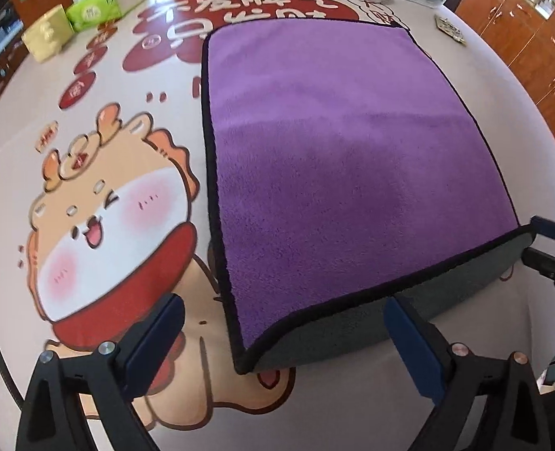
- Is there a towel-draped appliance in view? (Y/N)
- N
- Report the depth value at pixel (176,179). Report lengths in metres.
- ~0.163 m
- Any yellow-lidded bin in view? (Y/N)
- N
